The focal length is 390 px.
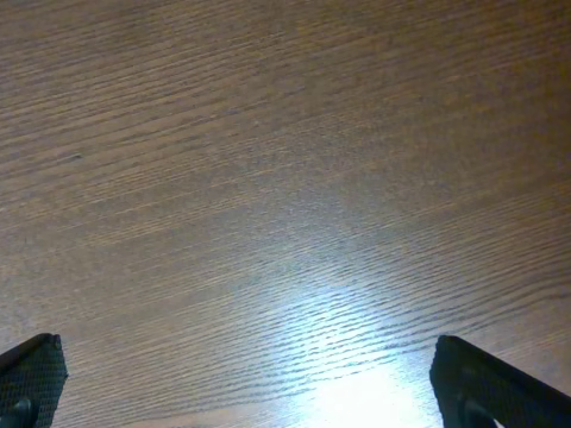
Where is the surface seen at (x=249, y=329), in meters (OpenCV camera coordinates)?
(-0.023, 0.072, 0.237)

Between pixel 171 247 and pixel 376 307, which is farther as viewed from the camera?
pixel 376 307

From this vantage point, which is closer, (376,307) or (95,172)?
(95,172)

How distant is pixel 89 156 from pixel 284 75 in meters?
0.112

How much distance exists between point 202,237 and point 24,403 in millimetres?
145

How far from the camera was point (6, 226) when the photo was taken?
187 millimetres

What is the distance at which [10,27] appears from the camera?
16.9 cm

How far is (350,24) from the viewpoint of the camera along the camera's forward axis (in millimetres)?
211

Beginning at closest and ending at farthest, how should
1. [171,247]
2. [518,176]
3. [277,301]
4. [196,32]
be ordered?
[196,32] → [171,247] → [277,301] → [518,176]

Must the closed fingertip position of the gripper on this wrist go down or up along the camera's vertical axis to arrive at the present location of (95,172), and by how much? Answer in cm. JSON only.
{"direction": "up", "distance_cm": 5.6}

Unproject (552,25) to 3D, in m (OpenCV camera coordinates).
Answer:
(0.156, -0.111, 0.244)

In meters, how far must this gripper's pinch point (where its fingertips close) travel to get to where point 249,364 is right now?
0.161

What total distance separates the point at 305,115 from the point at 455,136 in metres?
0.095

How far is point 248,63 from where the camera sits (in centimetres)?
20.2

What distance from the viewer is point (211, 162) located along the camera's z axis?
0.683 feet

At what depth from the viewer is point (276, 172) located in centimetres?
21.9

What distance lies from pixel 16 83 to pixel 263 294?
0.570 feet

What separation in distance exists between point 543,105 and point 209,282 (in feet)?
0.759

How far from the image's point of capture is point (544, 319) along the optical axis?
0.971 ft

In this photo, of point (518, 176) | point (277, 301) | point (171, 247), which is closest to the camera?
point (171, 247)

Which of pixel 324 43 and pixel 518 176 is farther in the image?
pixel 518 176

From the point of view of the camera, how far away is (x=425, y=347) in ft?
0.902

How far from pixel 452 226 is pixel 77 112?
0.231 m

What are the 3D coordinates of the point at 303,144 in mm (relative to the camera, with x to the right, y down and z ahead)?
(10, -39, 220)

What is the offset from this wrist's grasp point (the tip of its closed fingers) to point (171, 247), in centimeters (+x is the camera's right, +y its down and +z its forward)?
(-5.4, -1.5, 11.9)

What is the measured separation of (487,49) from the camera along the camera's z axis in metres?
0.236

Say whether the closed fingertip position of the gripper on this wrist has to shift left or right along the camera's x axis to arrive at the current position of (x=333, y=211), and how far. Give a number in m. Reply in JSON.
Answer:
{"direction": "right", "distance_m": 0.038}
